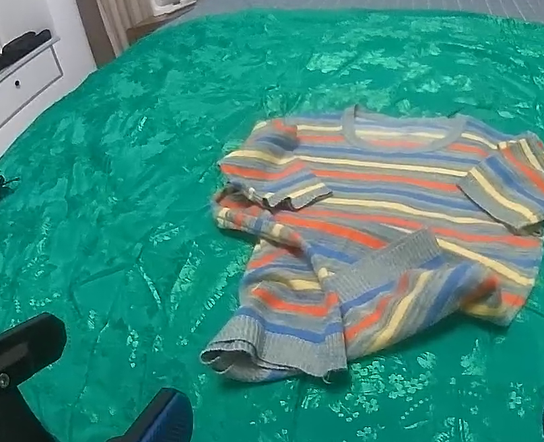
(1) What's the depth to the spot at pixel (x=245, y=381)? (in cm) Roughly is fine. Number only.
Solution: 34
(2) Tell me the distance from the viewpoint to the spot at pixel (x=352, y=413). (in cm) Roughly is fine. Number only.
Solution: 30
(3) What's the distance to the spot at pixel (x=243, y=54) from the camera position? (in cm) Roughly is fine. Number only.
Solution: 96
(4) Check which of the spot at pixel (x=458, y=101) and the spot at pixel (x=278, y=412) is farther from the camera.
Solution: spot at pixel (x=458, y=101)
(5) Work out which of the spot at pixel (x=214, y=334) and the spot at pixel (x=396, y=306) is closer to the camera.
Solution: spot at pixel (x=396, y=306)
